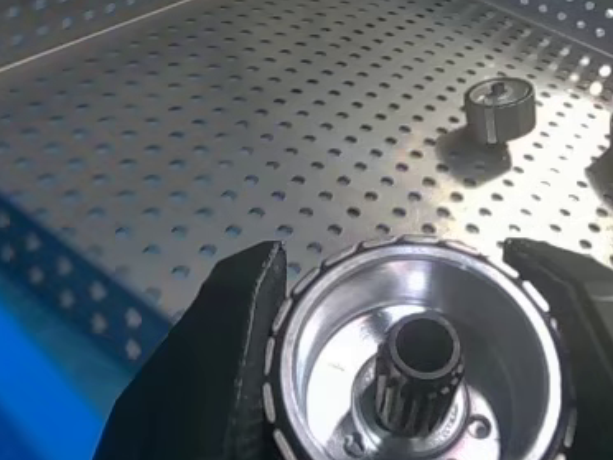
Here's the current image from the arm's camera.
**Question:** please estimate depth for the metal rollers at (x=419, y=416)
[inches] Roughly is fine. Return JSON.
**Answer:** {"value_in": 3}

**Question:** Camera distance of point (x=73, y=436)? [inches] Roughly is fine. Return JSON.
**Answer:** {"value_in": 5}

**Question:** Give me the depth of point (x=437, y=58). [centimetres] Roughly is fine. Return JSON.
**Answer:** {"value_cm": 39}

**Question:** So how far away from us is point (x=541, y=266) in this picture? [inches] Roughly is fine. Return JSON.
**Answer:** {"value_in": 4}

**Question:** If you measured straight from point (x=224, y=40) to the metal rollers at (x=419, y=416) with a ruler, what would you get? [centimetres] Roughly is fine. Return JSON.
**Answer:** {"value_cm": 32}

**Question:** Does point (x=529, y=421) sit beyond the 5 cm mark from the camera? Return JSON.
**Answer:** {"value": true}

